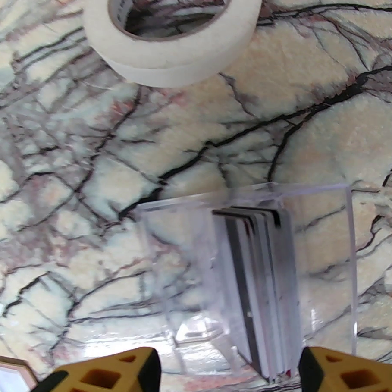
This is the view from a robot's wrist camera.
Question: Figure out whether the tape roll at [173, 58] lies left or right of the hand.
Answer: left

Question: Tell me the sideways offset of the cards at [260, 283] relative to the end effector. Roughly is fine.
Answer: 1 centimeter right

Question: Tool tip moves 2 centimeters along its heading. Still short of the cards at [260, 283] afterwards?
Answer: yes

